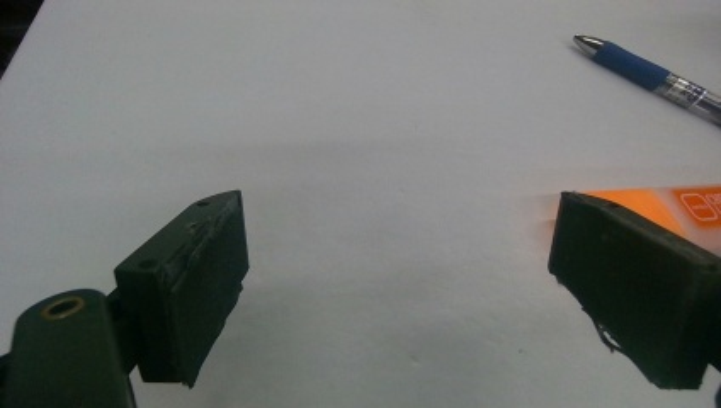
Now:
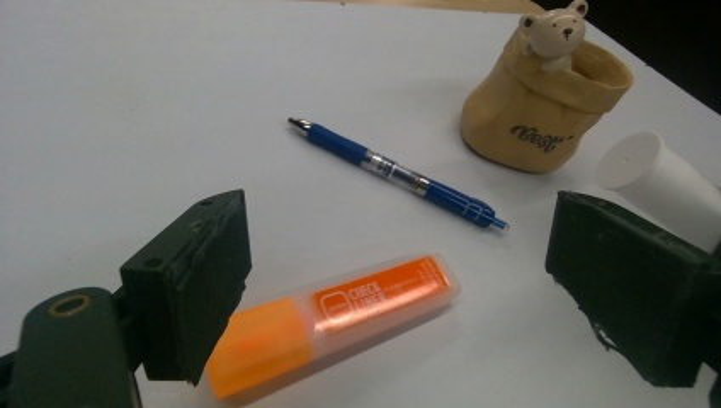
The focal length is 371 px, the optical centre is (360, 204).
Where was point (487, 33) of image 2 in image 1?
out of view
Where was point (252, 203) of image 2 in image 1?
[555, 108]
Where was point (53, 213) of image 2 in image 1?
[392, 88]
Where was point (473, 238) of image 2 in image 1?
out of view
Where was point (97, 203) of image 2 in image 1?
[423, 86]
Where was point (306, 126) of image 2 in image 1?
[597, 44]
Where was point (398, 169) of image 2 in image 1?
[708, 96]
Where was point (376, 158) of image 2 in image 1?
[681, 83]
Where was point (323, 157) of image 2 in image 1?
[611, 79]
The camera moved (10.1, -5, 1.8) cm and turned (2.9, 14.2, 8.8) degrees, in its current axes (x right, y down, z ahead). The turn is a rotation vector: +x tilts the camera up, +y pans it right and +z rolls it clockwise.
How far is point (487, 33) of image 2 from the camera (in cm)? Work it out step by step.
In image 1: out of view, so can't triangulate
Depth ≈ 42.5 cm
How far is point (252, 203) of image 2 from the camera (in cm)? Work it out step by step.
In image 1: (555, 108)
Lens distortion: small
Corrected for the turn = (555, 108) rotated by (-2.9, -14.2, -8.8) degrees = (435, 116)
Parallax in x = 435 - 252 = 183 px
Pixels from centre = 435 - 360 = 75 px
Depth = (focal length · move right - pixels from centre · move ahead) / parallax = (371 · 10.1 - 75 · 1.8) / 183 = (3747.1 - 135) / 183 = 3612.1 / 183 = 19.7 cm
